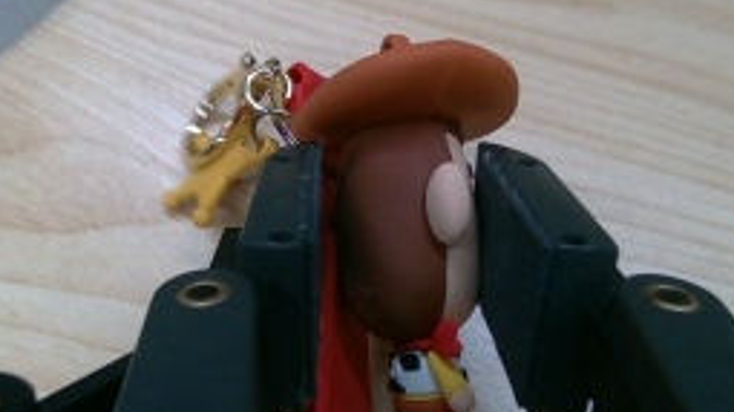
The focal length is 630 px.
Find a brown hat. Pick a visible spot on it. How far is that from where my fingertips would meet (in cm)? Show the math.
Where the fingertips would meet: at (396, 212), depth ≈ 11.2 cm
Brown hat: at (444, 82), depth ≈ 9.6 cm
Ahead = object depth − fingertip depth = 9.6 − 11.2 = -1.6 cm
Right of the fingertips ≈ 0.6 cm
Down from the fingertips ≈ -2.1 cm
Straight-line distance = √(ahead² + right² + down²) = √((-1.6)² + 0.6² + (-2.1)²) = 2.7 cm
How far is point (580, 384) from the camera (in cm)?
7.7
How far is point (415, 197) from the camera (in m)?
0.092
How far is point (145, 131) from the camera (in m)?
0.149
